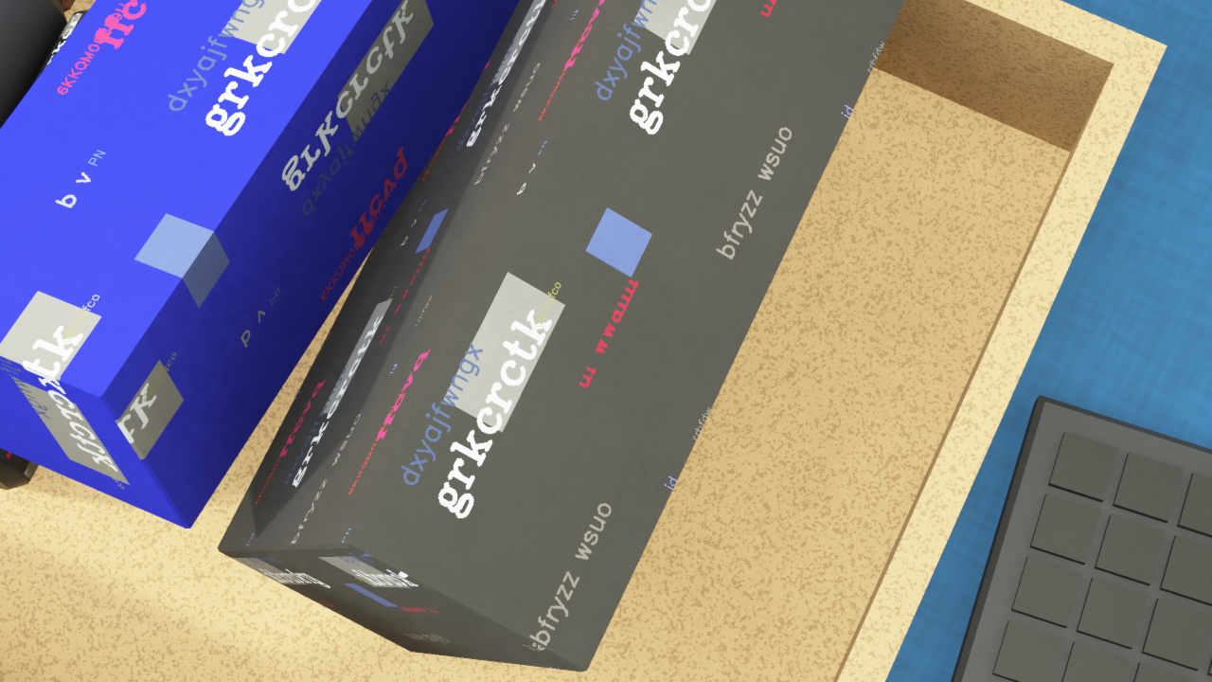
I want to know how far the spot at x=380, y=82 is from the camera. [cm]
66.5

Need depth of the spot at x=37, y=28 from the camera. [cm]
72.7

Which lies at a shorter distance from the camera: the spot at x=1057, y=137 or the spot at x=270, y=212?
spot at x=270, y=212

Is the spot at x=929, y=16 more in the foreground than the spot at x=654, y=350? Yes or no?
no

Give me the depth of the spot at x=930, y=204. [cm]
75.6

Let me check the distance from the spot at x=380, y=82 to the spot at x=37, y=28. [cm]
12.3

